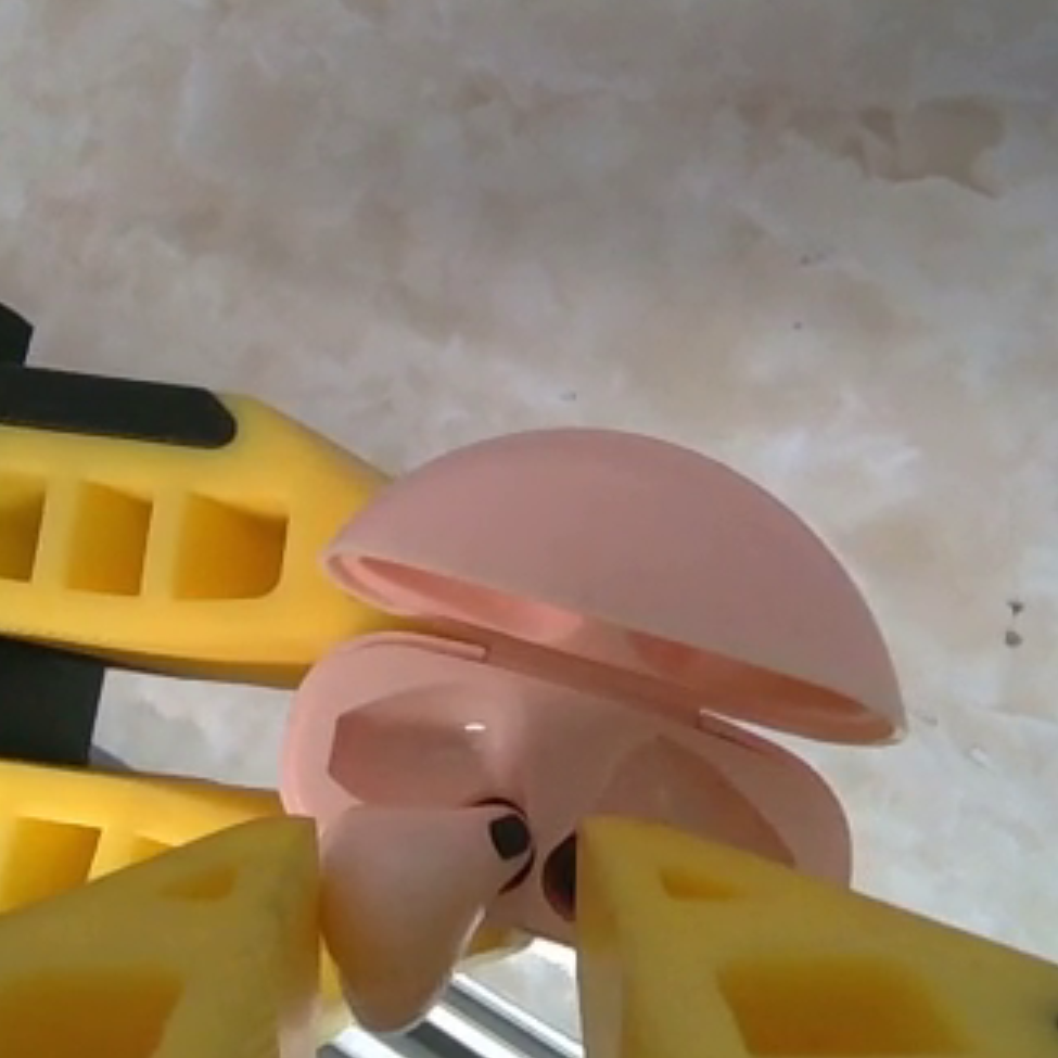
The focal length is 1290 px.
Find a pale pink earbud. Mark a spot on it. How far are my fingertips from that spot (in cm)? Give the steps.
Where the fingertips would meet: at (455, 878), depth ≈ 9.3 cm
Pale pink earbud: at (415, 877), depth ≈ 9.5 cm
Forward = object depth − fingertip depth = 9.5 − 9.3 = 0.2 cm
Right of the fingertips ≈ -0.3 cm
Down from the fingertips ≈ 0.0 cm
Total distance = √(forward² + right² + down²) = √(0.2² + (-0.3)² + 0.0²) = 0.4 cm
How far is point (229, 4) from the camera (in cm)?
49.0
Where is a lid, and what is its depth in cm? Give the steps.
Location: (623, 551)
Edge pixels: (394, 482), (883, 643)
Size in pixels = √((883 − 394)² + (643 − 482)²) = 515 px
Physical size ≈ 4.3 cm
Distance from the camera = focal length × physical size / size in pixels = 1290 × 4.3 / 515 = 10.8 cm
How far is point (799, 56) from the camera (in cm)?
38.3
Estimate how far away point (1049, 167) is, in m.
0.345
